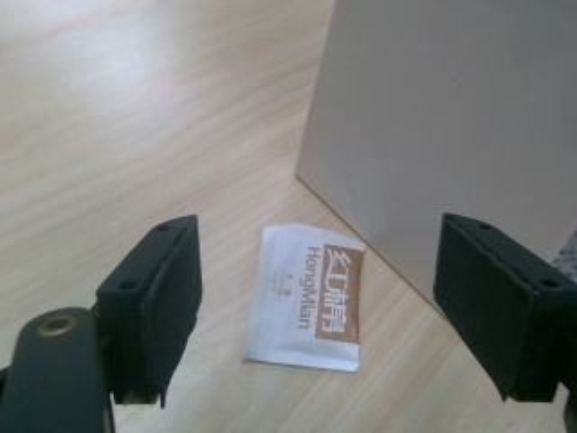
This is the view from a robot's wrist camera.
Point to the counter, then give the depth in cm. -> (64,136), 21 cm
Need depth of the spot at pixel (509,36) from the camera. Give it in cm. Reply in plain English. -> Looks like 11 cm.
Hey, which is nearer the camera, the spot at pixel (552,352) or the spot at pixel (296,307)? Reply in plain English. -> The spot at pixel (552,352) is in front.
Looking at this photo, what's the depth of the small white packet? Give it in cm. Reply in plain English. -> The small white packet sits about 17 cm away.
